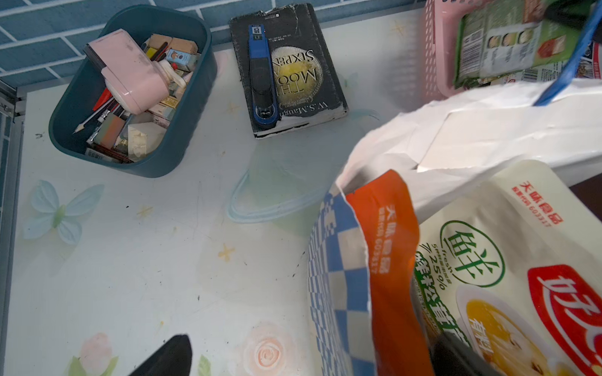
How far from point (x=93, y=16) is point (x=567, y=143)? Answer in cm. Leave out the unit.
57.3
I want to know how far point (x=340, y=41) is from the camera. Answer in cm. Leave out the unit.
45.0
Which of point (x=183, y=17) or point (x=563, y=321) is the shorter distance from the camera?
point (x=563, y=321)
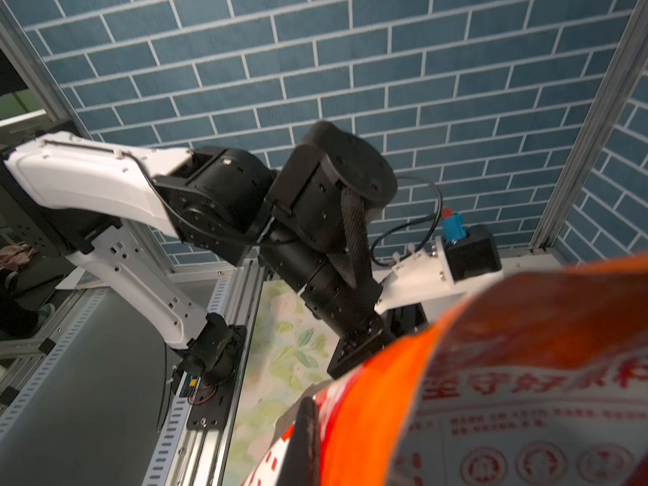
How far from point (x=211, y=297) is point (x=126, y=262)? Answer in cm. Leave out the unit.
35.2
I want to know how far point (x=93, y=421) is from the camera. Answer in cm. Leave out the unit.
49.1
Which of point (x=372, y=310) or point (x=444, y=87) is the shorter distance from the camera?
point (x=372, y=310)
